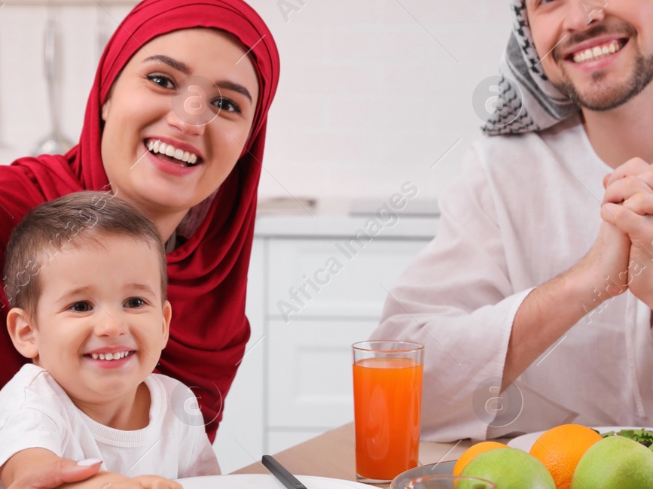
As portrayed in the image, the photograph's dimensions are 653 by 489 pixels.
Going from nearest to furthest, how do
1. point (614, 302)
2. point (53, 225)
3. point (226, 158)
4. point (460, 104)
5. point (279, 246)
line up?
point (53, 225), point (226, 158), point (614, 302), point (279, 246), point (460, 104)

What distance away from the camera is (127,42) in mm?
1357

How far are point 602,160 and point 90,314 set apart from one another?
1.00 m

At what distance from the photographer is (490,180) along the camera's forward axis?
167 cm

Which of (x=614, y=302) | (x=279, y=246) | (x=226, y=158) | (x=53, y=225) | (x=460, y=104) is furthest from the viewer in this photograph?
(x=460, y=104)

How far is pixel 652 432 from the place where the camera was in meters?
1.12

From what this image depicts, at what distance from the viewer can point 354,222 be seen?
2.54 metres

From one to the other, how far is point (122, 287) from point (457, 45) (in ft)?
7.56

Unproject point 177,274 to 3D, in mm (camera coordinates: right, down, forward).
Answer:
(-211, 43, 1392)

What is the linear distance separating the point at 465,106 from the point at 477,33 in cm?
23

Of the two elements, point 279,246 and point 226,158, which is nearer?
point 226,158

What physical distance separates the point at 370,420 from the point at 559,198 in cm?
73

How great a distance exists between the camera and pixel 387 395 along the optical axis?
1.07 metres

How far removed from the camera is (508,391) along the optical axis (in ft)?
4.87

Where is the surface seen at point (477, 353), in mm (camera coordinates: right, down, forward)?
(218, 158, 1414)

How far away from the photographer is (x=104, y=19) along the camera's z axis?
3.20 m

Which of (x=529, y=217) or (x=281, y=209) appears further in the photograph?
(x=281, y=209)

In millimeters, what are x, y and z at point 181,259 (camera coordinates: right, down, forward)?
(-208, 21, 1408)

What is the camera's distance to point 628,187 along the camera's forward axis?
1.32 metres

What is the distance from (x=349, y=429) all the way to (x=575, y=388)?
0.42 m

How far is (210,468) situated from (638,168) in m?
0.70

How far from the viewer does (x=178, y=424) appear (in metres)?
1.16

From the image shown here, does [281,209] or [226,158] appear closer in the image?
[226,158]
